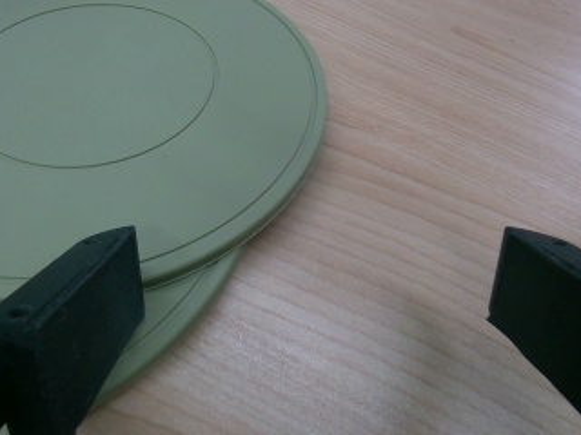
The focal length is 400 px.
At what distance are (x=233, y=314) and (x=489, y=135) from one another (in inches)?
4.88

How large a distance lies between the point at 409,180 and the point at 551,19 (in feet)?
0.493

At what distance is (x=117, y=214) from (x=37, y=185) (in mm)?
30

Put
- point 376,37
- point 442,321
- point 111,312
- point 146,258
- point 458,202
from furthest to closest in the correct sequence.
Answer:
point 376,37 → point 458,202 → point 442,321 → point 146,258 → point 111,312

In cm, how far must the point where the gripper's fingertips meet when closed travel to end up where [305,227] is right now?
1.8

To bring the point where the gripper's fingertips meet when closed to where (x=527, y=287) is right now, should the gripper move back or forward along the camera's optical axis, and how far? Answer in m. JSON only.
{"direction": "back", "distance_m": 0.032}

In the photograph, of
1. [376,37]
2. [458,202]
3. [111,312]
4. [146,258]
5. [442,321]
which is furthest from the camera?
[376,37]

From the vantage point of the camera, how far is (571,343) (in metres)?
0.071

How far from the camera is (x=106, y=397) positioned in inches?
3.79

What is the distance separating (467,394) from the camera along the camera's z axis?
0.356 ft

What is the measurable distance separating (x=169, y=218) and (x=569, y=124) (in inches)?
6.61

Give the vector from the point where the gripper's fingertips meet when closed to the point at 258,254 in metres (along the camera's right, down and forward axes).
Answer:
(-0.016, 0.005, 0.011)

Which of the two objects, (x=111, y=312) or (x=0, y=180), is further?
(x=0, y=180)

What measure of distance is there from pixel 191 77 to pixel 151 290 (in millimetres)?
78

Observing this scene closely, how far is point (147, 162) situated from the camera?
0.399 feet

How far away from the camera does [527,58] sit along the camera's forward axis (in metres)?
0.191

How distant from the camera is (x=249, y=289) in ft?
0.385

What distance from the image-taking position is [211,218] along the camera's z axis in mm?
115

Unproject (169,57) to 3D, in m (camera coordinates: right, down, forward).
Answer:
(-0.044, -0.059, 0.144)

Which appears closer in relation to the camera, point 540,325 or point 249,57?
point 540,325

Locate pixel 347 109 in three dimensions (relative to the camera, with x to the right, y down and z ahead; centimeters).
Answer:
(2.3, -4.4, 15.9)

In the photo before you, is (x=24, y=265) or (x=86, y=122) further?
(x=86, y=122)

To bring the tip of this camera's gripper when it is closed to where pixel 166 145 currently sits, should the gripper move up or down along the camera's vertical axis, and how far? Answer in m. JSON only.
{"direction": "up", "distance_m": 0.029}

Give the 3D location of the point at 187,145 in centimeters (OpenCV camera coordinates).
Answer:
(-3.3, -2.3, 12.6)

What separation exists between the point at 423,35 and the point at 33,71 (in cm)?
16.9

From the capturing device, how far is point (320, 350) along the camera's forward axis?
0.362 ft

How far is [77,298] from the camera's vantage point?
63 mm
